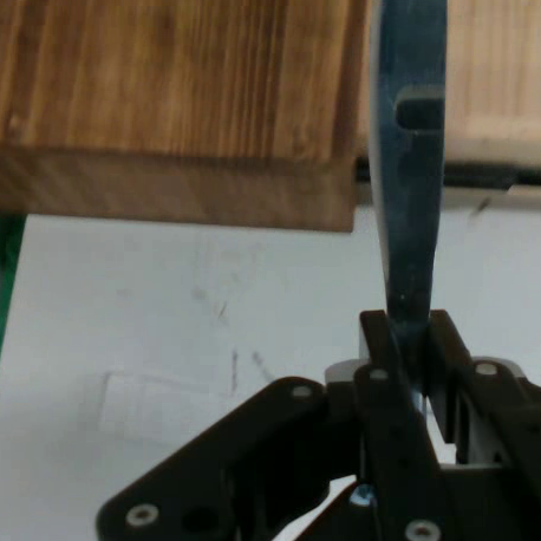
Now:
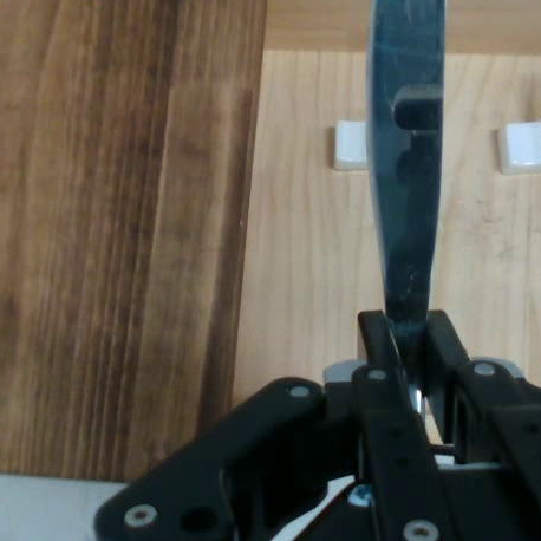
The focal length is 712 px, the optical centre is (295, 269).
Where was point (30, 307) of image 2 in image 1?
[184, 22]
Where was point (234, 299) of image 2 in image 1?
[365, 16]
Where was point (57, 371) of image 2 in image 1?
[210, 73]
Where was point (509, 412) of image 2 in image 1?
on the gripper
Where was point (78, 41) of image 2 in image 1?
out of view
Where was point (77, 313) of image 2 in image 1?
[226, 27]
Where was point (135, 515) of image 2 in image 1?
on the gripper
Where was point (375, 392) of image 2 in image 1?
on the gripper
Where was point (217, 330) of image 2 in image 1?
[352, 39]
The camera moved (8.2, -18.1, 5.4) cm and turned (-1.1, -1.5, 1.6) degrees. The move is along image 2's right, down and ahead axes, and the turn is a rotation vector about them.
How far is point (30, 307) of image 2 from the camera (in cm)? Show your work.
Match in image 1: (184, 22)
Lens distortion: small
Without the rotation = (184, 22) rotated by (1.1, 1.5, -1.6) degrees = (195, 11)
Parallax in y = 11 - 307 = -296 px
Pixels from centre = 11 - 269 = -258 px
Depth = (focal length * move down - pixels from centre * move ahead) / parallax = (712 * (-18.1) - (-258) * 5.4) / (-296) = (-12887.2 - (-1393.2)) / (-296) = -11494 / (-296) = 38.8 cm
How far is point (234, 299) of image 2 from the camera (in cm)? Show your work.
Match in image 1: (365, 16)
Lens distortion: small
Without the rotation = (365, 16) rotated by (1.1, 1.5, -1.6) degrees = (377, -2)
Parallax in y = -2 - 299 = -301 px
Pixels from centre = -2 - 269 = -271 px
Depth = (focal length * move down - pixels from centre * move ahead) / parallax = (712 * (-18.1) - (-271) * 5.4) / (-301) = (-12887.2 - (-1463.4)) / (-301) = -11423.8 / (-301) = 38.0 cm
